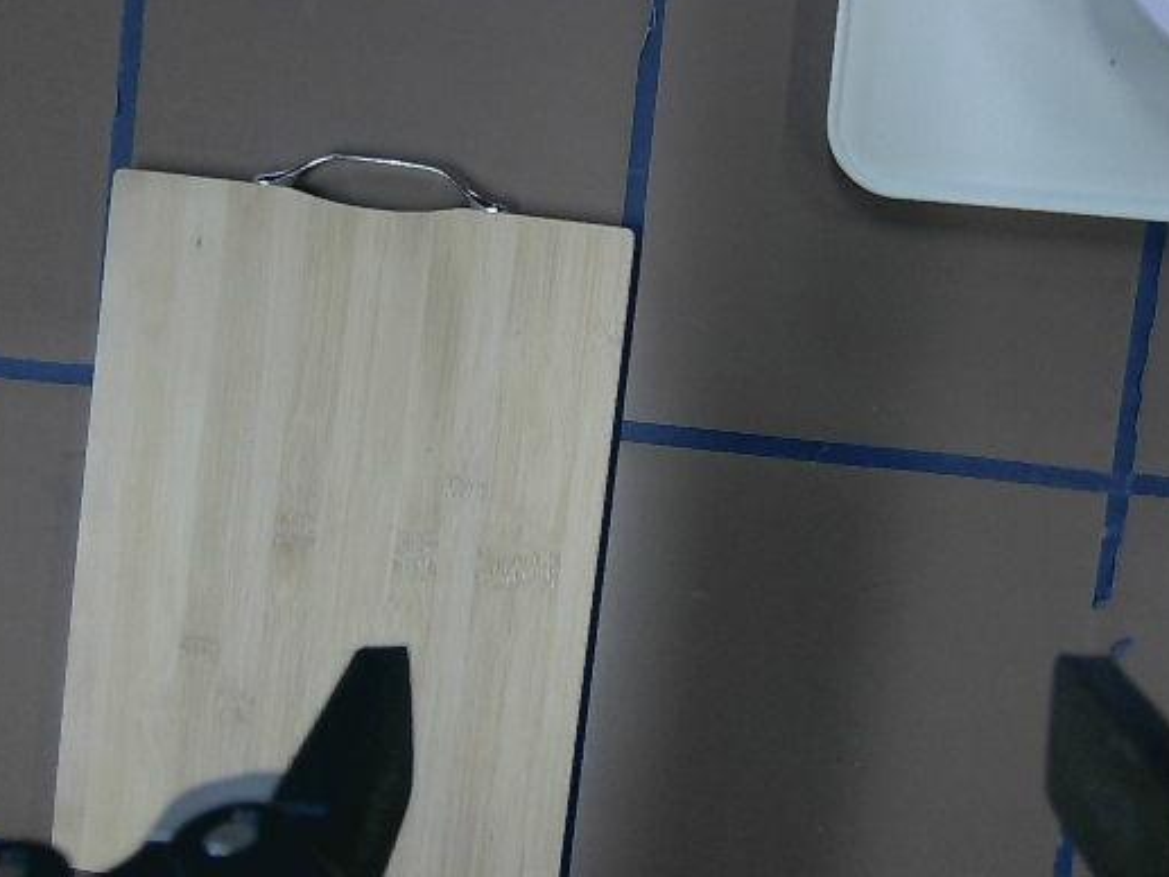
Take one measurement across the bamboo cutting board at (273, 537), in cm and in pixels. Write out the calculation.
Real size ≈ 23.6 cm
Endpoints: (83, 517), (593, 571)
Size in pixels = sqrt((593 - 83)^2 + (571 - 517)^2) = 513 px
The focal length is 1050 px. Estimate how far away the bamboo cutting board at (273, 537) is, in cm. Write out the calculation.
Depth = focal length * real size / size in pixels = 1050 * 23.6 / 513 = 48.3 cm
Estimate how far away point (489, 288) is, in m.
0.476
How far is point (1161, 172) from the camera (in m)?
0.477
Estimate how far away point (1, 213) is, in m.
0.489
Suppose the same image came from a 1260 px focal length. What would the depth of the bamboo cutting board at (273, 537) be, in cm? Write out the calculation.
Depth = focal length * real size / size in pixels = 1260 * 23.6 / 513 = 58.0 cm
